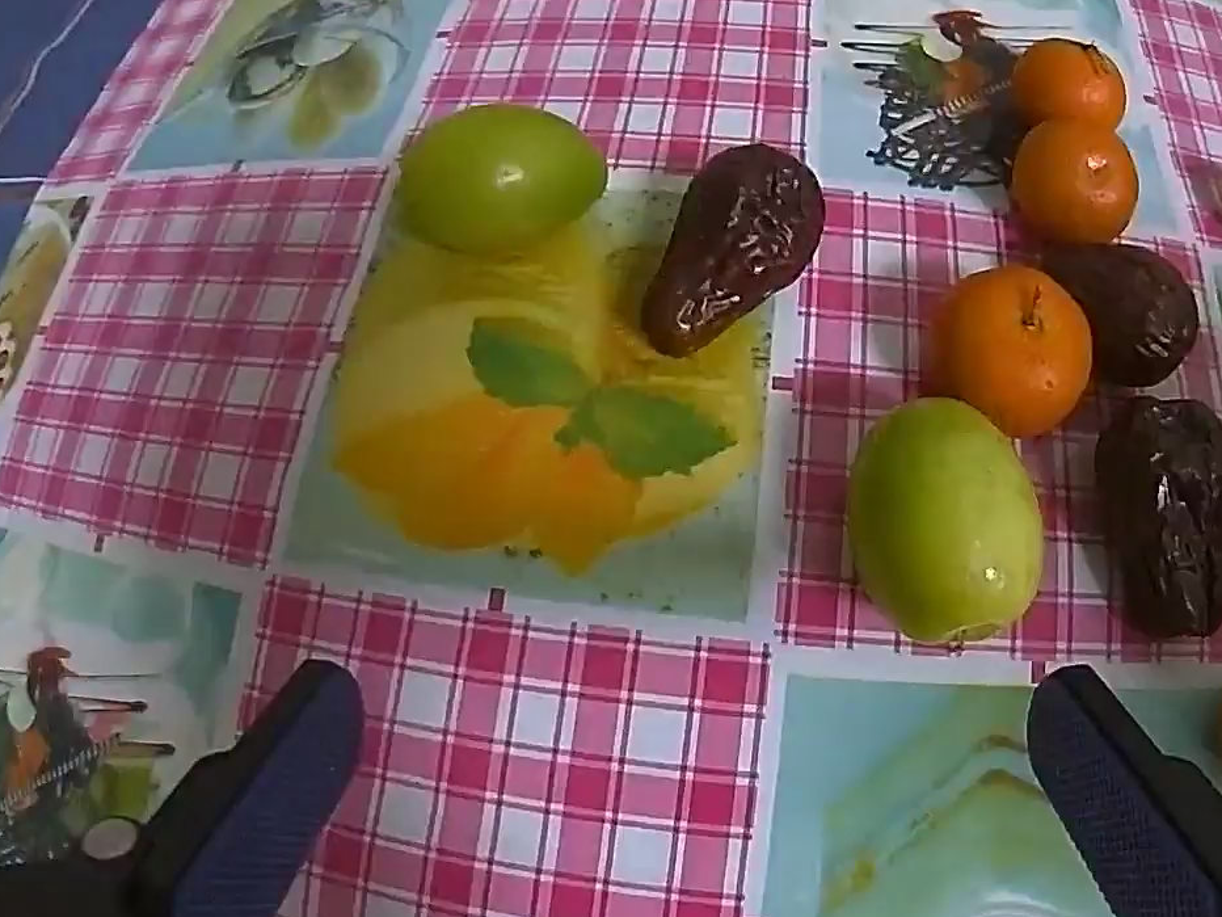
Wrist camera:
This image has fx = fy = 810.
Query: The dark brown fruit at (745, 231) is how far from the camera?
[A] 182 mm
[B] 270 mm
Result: A
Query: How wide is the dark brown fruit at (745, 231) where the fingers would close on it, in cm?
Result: 3.1 cm.
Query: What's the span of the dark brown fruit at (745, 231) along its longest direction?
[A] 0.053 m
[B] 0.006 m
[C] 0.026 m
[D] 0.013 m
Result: A
